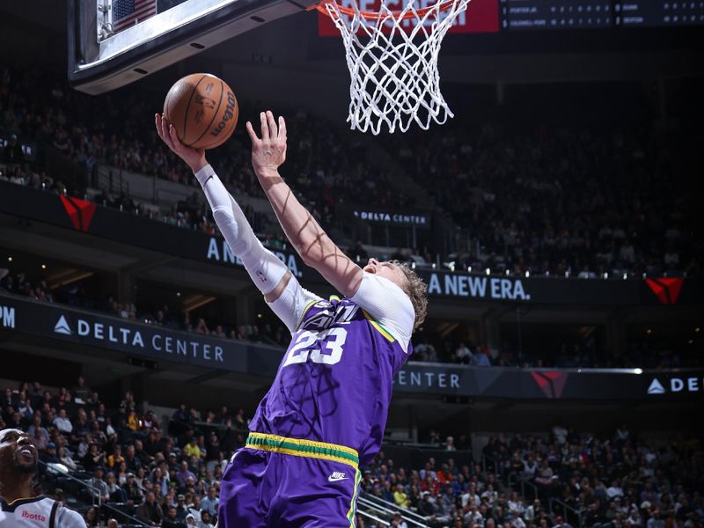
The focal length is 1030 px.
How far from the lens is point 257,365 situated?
22094 millimetres

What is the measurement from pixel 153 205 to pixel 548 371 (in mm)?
10465

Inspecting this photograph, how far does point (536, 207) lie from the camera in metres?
29.8

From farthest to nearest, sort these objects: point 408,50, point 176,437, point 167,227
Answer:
point 167,227
point 176,437
point 408,50

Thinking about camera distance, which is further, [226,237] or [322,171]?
[322,171]

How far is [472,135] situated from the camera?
32.3m

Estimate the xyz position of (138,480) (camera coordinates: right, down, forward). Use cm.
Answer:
(-301, 305, 1457)

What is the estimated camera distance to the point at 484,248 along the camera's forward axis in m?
28.1

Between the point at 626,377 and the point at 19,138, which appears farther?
the point at 626,377

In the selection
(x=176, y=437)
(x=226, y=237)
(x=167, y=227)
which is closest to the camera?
(x=226, y=237)

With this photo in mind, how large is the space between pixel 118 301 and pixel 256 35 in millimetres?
10145

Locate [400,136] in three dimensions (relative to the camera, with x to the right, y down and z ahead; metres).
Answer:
(1.51, -3.93, 31.95)

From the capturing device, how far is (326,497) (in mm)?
3648

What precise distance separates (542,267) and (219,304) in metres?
8.36

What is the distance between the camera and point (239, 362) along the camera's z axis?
2184 cm

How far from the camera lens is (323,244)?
373cm

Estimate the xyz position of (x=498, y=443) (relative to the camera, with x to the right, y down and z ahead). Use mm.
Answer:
(3566, 4380, 25141)

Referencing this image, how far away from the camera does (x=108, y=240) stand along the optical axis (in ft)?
71.4

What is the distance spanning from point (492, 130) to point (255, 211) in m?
9.94

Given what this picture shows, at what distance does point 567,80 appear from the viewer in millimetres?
32469

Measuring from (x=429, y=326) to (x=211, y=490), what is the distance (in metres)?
15.0

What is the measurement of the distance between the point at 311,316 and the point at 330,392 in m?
0.45

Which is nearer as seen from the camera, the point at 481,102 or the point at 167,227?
the point at 167,227
